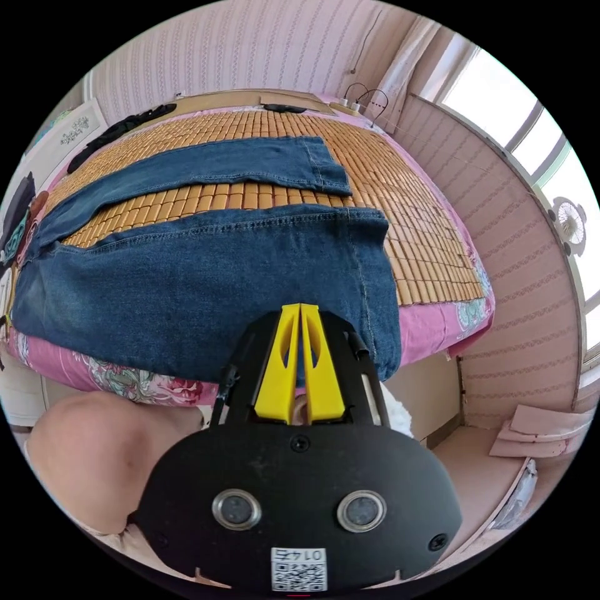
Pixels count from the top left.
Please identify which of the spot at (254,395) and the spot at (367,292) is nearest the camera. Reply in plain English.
Should be the spot at (254,395).

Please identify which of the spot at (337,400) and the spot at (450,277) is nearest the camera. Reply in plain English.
Should be the spot at (337,400).

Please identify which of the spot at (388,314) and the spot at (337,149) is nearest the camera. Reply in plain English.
Should be the spot at (388,314).

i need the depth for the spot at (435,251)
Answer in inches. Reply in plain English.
The spot at (435,251) sits about 11.8 inches away.

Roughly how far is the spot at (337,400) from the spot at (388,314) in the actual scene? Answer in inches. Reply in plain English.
7.3 inches or so.

